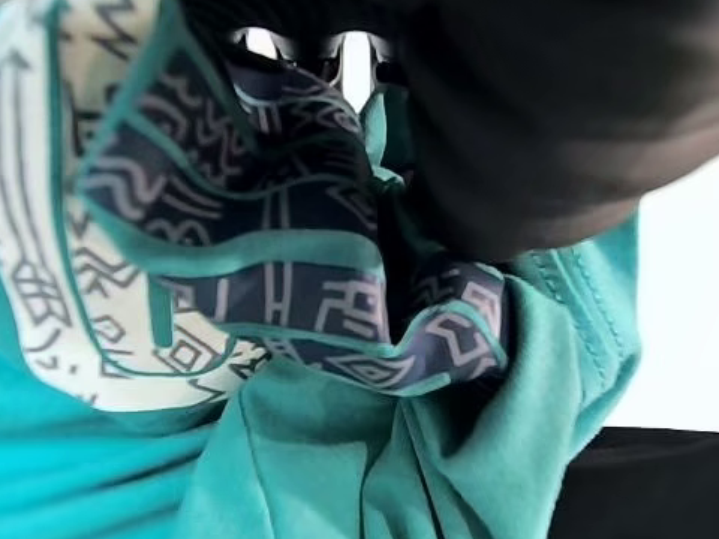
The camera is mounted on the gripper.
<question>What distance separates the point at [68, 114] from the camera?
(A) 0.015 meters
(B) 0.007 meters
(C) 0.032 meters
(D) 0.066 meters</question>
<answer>(D)</answer>
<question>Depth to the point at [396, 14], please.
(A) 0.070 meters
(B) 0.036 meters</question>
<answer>(A)</answer>
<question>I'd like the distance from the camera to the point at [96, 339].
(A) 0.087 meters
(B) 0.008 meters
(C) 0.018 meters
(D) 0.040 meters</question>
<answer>(A)</answer>
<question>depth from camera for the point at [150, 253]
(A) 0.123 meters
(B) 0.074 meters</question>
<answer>(B)</answer>
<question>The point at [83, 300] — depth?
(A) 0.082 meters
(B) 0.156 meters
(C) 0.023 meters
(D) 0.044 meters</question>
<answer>(A)</answer>
